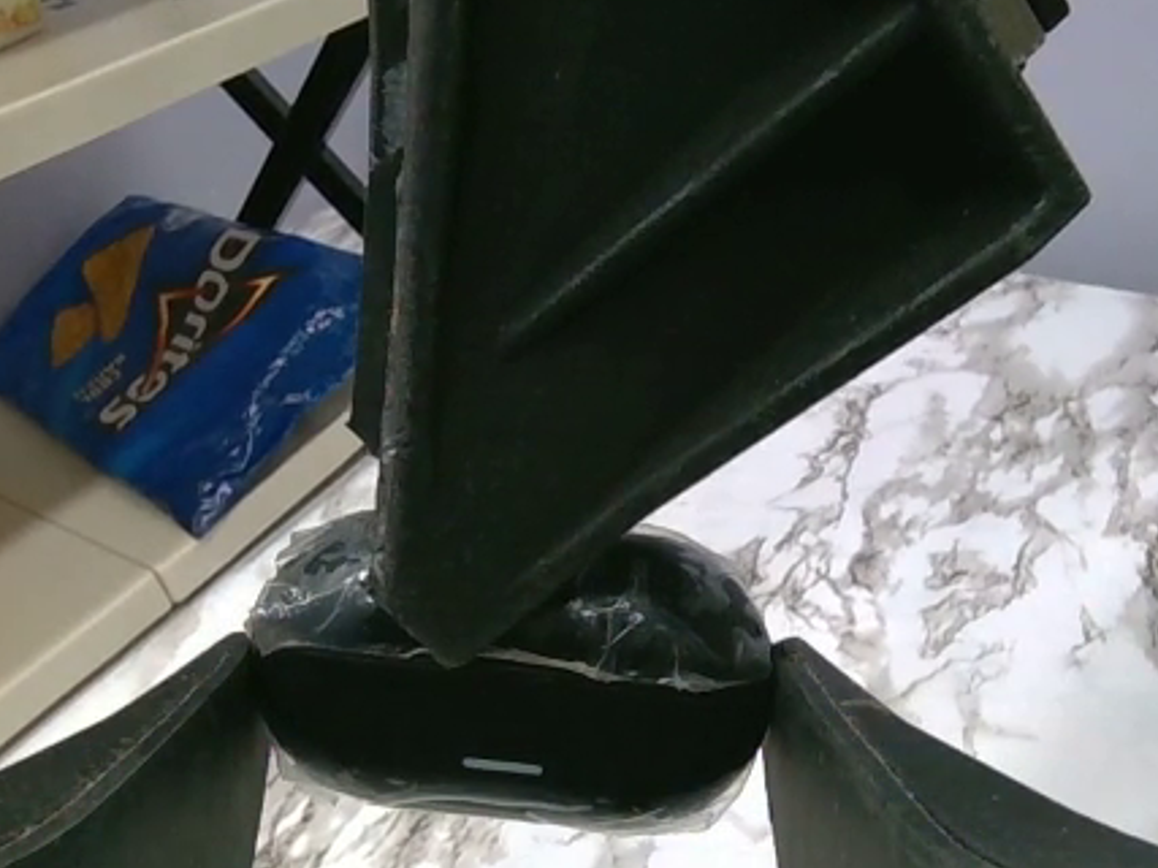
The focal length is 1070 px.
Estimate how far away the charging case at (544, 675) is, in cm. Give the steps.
Real span ≈ 6.3 cm
Edge pixels: (259, 657), (773, 690)
Span in the image = √((773 - 259)² + (690 - 657)²) = 515 px
Depth = focal length · real span / span in the image = 1070 · 6.3 / 515 = 13.1 cm
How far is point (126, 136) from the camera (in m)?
0.708
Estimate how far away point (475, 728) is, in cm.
12.8
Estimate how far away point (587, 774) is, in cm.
13.0
